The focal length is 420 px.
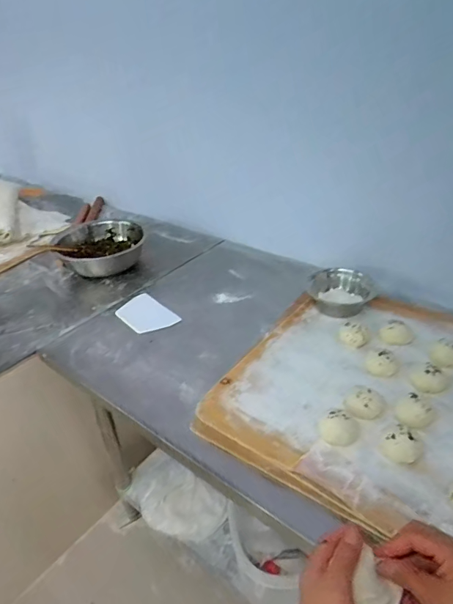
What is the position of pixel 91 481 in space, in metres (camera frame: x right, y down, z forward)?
(-0.472, 0.628, 1.465)

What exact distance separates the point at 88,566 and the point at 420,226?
1.42 meters

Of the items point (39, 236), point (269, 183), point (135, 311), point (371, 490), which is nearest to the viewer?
point (371, 490)

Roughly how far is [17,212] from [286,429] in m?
1.53

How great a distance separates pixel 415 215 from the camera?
862mm

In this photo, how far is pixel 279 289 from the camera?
1.30 metres

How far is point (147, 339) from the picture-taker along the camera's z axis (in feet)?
3.68

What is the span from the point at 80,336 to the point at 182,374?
322 mm

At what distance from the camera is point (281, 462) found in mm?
754

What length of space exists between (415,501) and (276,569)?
639 mm

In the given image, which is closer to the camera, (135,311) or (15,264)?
(135,311)

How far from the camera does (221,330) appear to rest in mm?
1133

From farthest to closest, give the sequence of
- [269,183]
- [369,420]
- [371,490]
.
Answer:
[269,183] > [369,420] > [371,490]

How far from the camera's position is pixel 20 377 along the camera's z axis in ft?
4.17

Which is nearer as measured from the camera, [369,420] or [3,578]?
[369,420]

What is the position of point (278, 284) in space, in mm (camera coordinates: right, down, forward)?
(162, -56, 1301)

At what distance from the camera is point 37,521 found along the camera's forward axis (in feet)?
4.50

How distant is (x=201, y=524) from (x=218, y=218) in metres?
1.16

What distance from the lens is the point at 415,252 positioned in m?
1.05

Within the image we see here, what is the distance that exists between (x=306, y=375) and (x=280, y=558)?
58.4 cm

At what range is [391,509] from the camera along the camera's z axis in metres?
0.67

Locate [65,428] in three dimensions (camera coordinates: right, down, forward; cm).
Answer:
(-52.7, 41.4, 137.6)

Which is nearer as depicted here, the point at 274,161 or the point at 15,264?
the point at 274,161
